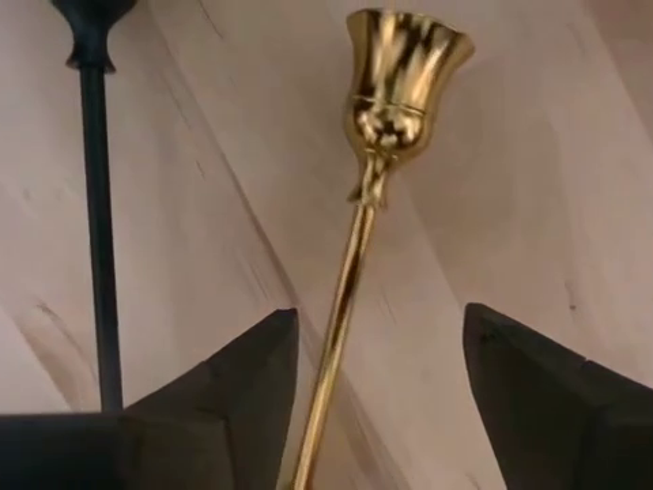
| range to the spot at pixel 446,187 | 13.4 centimeters |
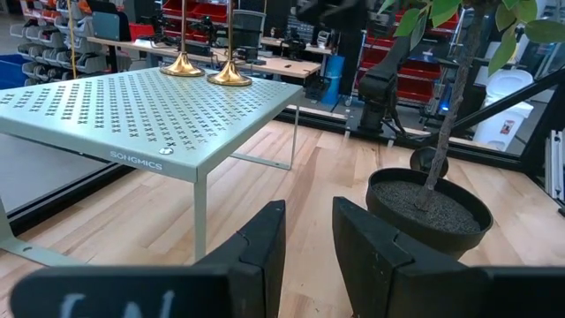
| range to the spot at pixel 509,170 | 65.6 centimeters |
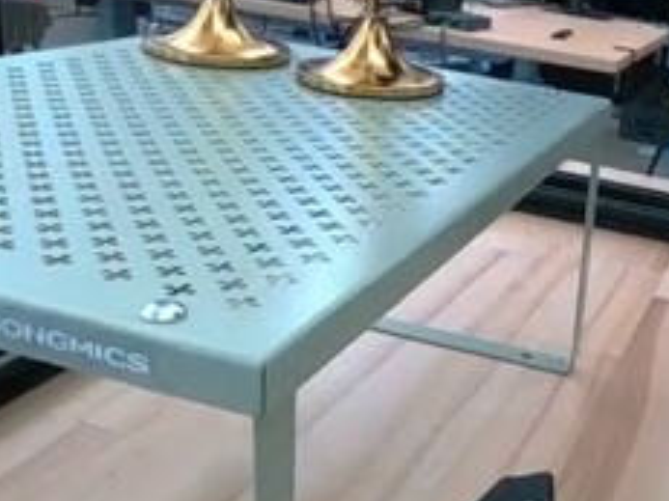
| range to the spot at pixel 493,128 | 37.6 centimeters |
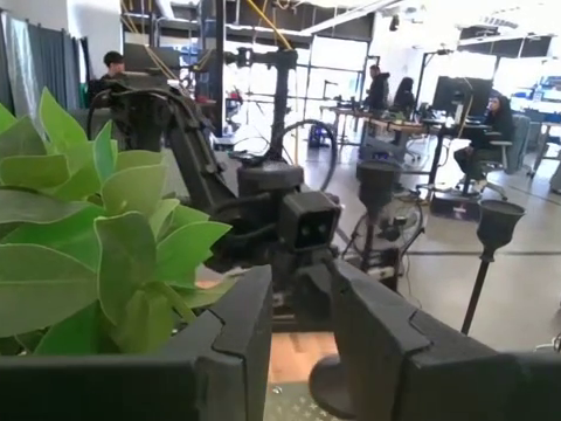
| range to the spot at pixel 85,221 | 11.3 centimeters |
